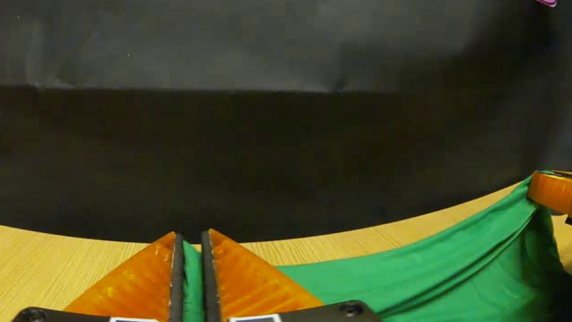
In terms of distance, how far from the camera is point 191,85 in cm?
25.3

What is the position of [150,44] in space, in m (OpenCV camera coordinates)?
(-0.124, -0.121, 0.227)

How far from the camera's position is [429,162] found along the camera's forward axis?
15.58 inches

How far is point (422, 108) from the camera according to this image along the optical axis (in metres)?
0.36

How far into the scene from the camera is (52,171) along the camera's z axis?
237mm

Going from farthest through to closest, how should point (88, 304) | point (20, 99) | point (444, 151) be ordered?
point (444, 151)
point (20, 99)
point (88, 304)

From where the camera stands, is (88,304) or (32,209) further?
(32,209)

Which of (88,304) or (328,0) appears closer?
(88,304)

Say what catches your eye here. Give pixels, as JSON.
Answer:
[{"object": "green shirt", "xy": [416, 299]}]

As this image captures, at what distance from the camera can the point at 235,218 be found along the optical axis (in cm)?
32.2

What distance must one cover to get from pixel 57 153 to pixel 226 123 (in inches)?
7.26

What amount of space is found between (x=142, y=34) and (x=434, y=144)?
406 millimetres

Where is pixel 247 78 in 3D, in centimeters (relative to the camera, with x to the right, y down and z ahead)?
(-3.5, -9.0, 26.9)

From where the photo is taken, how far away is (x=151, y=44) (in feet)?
0.75

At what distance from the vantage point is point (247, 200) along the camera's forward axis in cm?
31.8

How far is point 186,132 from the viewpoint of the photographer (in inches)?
10.69

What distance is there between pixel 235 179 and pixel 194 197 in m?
0.05

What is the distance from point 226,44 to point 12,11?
0.24m
